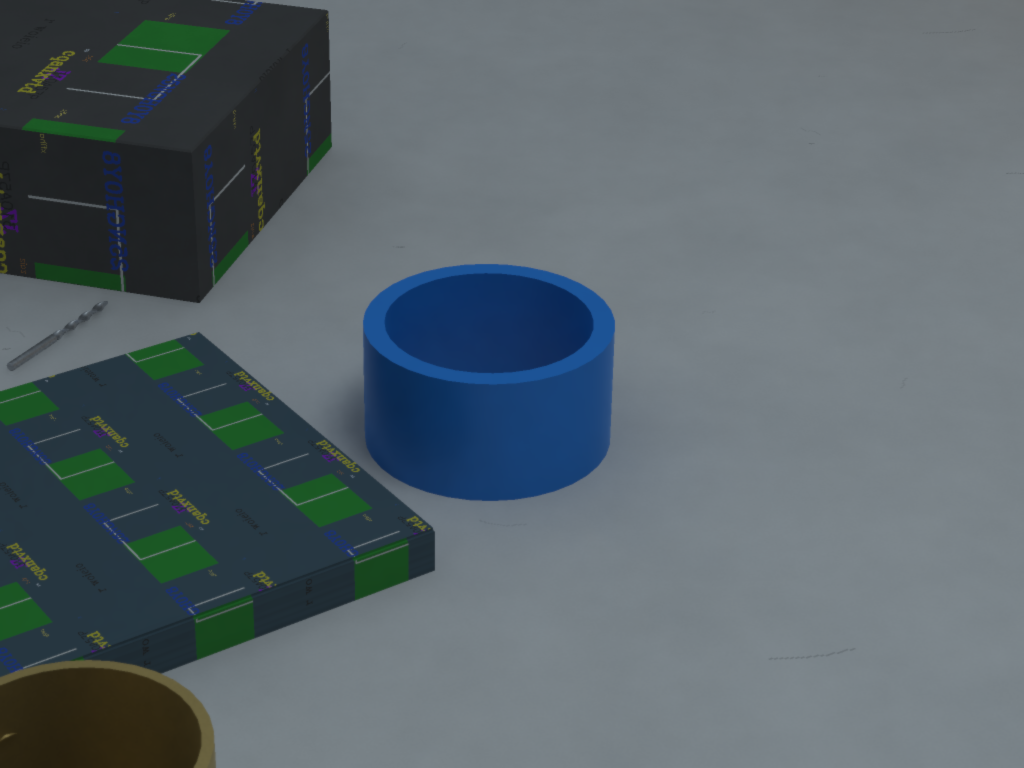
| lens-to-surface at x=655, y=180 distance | 1081 millimeters |
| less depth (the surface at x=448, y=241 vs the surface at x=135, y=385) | The surface at x=135, y=385 |
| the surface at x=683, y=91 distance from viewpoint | 1171 millimeters |
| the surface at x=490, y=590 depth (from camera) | 798 millimeters |
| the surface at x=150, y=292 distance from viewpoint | 975 millimeters |
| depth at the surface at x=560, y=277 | 892 millimeters |
